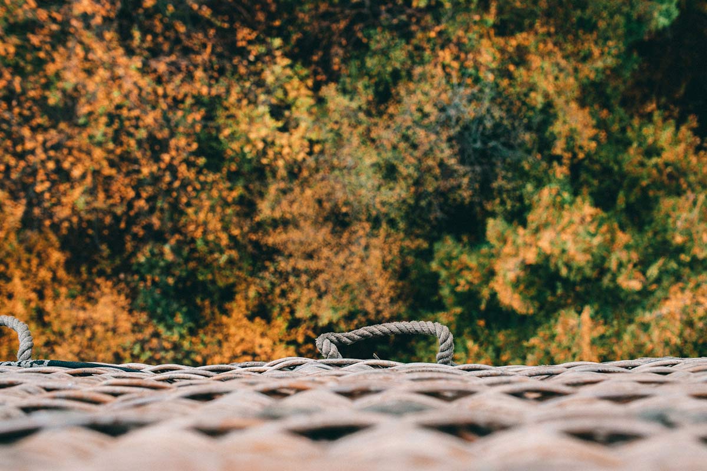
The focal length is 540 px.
**Question:** Range to the braided rope at pixel (388, 329)?
**Answer:** roughly 27.3 in

**Question:** The braided rope at pixel (388, 329) — real length?
**Answer:** roughly 6.7 in

